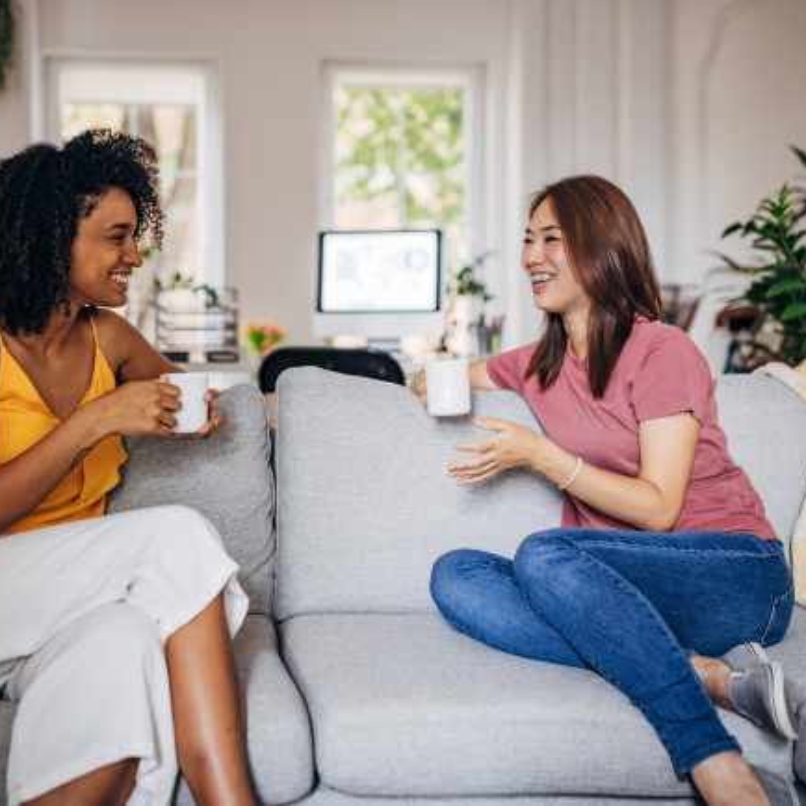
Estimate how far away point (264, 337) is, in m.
4.127
